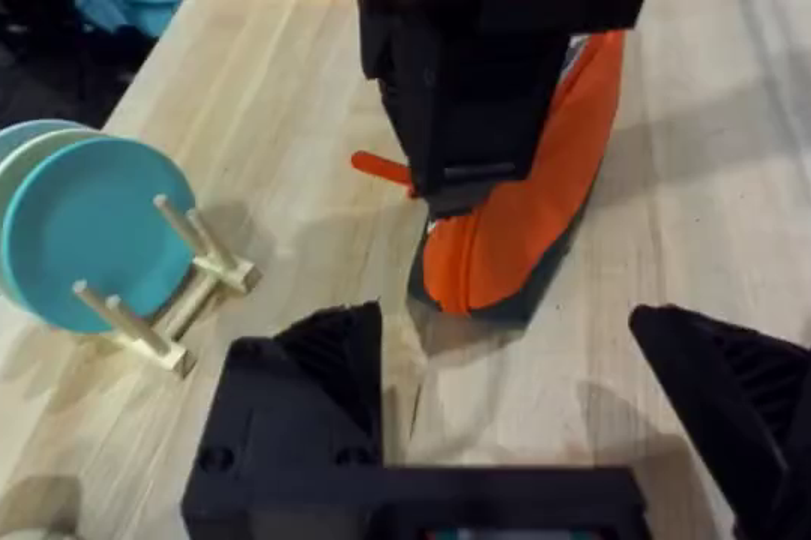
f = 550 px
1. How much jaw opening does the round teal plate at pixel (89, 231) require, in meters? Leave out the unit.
0.097
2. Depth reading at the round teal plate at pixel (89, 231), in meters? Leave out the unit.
0.306
